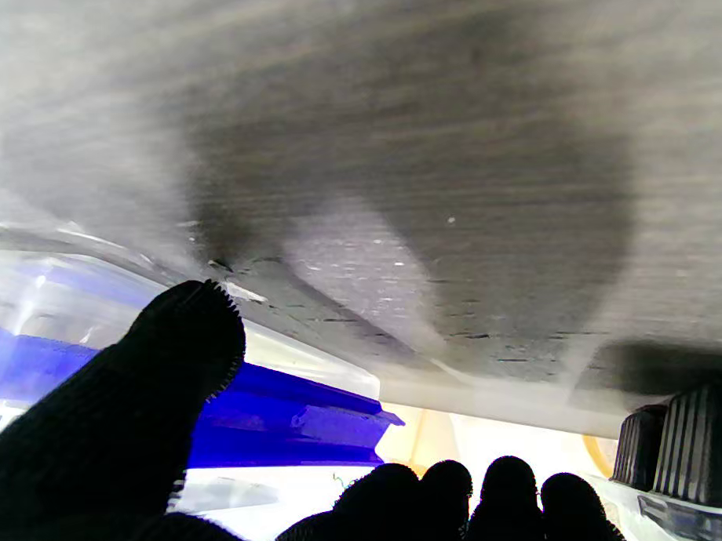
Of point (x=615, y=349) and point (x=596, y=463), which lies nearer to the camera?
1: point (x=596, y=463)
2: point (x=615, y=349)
2

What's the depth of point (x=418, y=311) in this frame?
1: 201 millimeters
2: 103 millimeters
2

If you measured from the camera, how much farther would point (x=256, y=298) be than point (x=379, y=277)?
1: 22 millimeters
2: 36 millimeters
2

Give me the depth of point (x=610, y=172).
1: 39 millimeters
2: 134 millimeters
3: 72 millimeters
1

